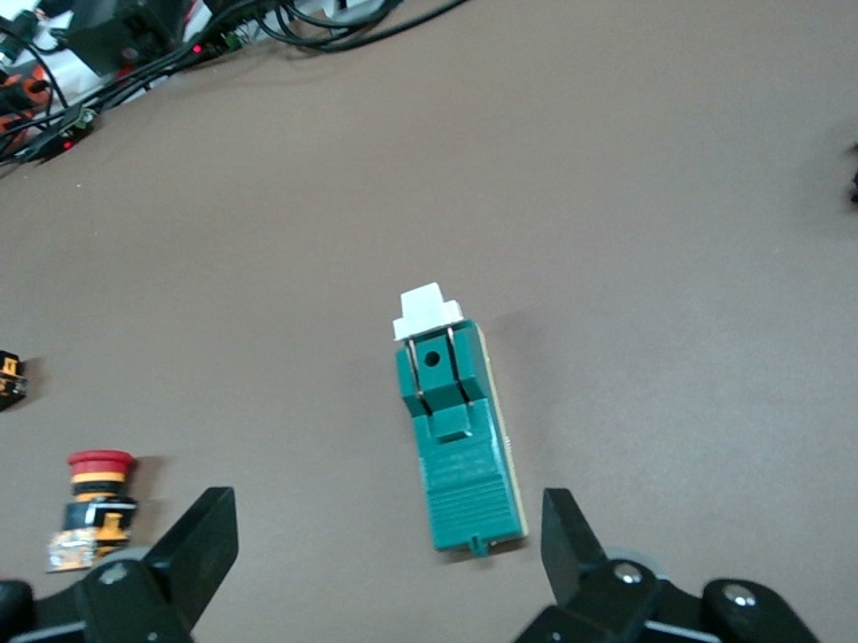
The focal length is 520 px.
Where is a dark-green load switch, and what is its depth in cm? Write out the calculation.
Pixel: (443, 362)
Opposite edges: (426, 286), (484, 555)
Span in pixels = √((484 - 426)² + (555 - 286)²) = 275 px
Physical span ≈ 14.1 cm
Depth = focal length · physical span / span in pixels = 520 · 14.1 / 275 = 26.7 cm
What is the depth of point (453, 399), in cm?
27.0
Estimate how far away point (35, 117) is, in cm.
62.3
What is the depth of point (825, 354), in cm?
25.4
